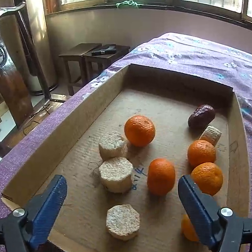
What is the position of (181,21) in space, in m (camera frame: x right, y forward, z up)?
(0.437, 1.123, 0.832)

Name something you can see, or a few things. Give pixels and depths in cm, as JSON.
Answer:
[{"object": "shallow cardboard tray", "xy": [239, 138], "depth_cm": 19.1}]

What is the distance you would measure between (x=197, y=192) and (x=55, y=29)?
6.837 ft

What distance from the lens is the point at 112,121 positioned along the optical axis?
24.3 centimetres

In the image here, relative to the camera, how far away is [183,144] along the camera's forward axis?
21.0cm

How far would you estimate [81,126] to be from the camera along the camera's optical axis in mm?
217

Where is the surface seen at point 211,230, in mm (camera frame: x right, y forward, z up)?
(40, 61, -48)

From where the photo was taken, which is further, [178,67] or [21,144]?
[178,67]

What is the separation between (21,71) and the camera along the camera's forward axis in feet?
5.210

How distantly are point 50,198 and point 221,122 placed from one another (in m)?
0.258

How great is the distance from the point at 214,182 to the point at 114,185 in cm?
9.4

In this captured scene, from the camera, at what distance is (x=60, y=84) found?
6.331 feet

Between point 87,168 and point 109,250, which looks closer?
point 109,250

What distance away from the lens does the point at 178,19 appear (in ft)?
3.679

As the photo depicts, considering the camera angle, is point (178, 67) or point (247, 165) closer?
point (247, 165)

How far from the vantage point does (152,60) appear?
0.417 m

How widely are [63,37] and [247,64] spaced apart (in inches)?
71.33

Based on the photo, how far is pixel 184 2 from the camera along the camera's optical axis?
3.634 feet
